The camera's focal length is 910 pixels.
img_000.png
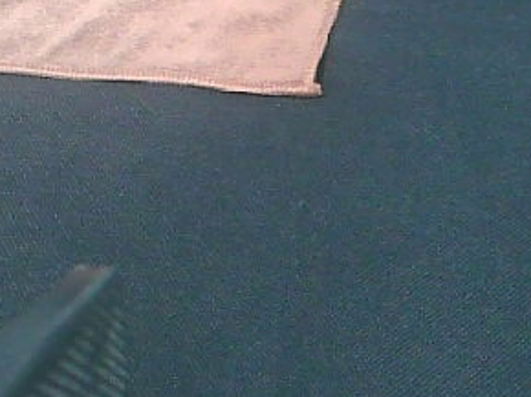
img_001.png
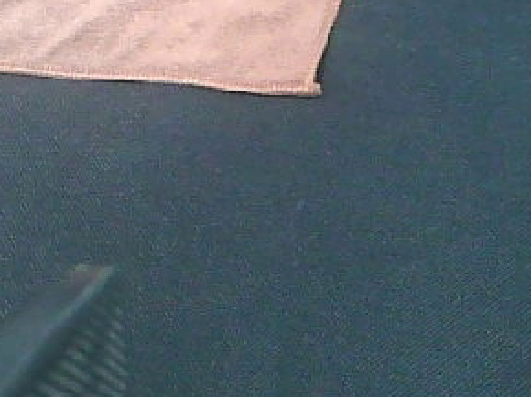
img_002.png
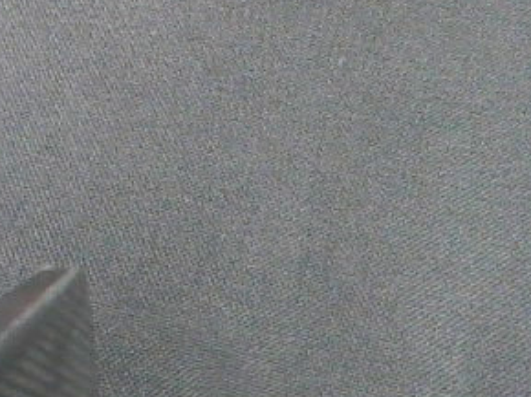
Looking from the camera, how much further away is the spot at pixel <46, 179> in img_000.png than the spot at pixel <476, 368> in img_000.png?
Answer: around 7.3 cm
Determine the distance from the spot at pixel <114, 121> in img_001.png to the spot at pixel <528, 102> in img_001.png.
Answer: around 20.2 cm
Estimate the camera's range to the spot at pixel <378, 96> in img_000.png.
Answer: around 44.7 cm
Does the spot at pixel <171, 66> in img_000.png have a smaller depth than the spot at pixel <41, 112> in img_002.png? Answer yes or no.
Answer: no
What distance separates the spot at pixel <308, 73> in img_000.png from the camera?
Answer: around 45.9 cm
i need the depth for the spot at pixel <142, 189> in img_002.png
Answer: around 37.2 cm
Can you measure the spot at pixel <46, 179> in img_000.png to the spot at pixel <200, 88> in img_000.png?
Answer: around 8.4 cm
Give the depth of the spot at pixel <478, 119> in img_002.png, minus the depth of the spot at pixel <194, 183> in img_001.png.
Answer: -6.7 cm
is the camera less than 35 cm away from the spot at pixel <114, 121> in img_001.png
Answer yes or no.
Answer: no
